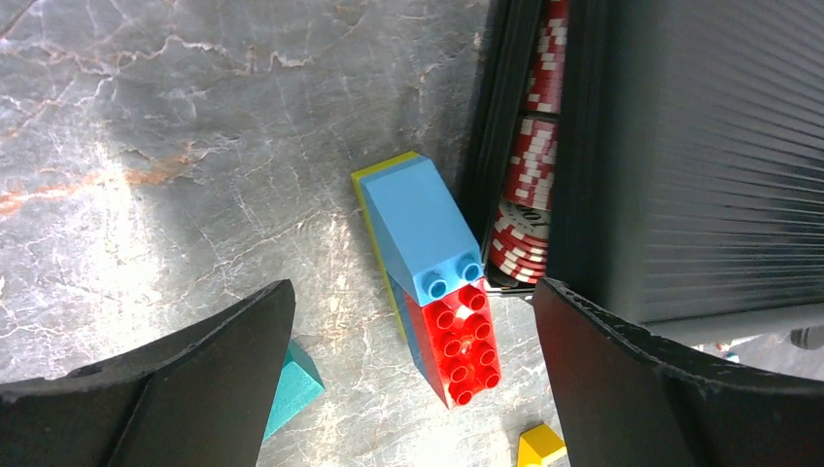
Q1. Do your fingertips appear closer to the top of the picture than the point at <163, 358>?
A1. Yes.

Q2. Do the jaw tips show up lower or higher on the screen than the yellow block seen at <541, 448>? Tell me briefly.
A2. In the 2D image, the jaw tips appear higher than the yellow block seen at <541, 448>.

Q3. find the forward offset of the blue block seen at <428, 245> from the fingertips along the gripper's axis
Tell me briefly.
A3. About 0.024 meters along the axis.

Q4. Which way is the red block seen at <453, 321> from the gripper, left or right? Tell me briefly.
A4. The red block seen at <453, 321>? right.

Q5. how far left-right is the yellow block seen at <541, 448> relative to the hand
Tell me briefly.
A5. Just about 0.093 meters right.

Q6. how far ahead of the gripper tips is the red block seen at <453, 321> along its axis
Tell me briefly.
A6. About 0.005 meters along the axis.

